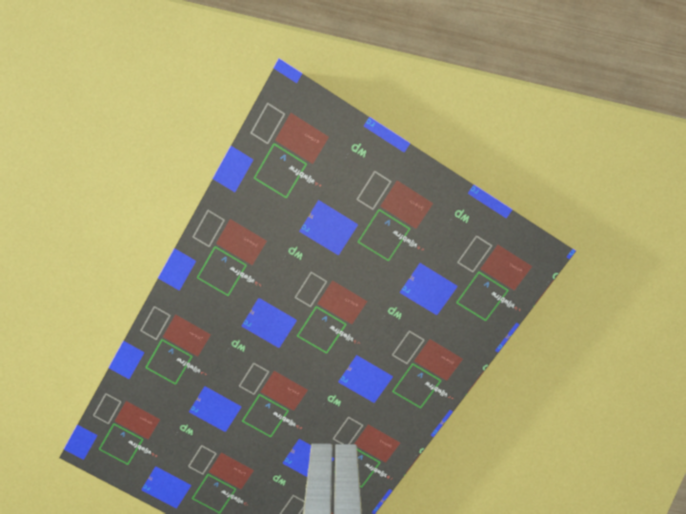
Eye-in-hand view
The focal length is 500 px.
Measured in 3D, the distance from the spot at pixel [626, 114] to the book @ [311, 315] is 17.6 centimetres.
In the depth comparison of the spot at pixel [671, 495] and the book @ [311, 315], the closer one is the book @ [311, 315].
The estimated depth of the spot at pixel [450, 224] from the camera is 22.5 centimetres.
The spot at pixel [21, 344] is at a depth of 27.0 centimetres.
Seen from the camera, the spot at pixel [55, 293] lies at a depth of 26.3 centimetres.
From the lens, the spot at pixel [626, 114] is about 23.4 centimetres away.
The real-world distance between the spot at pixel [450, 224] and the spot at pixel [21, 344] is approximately 23.6 centimetres.
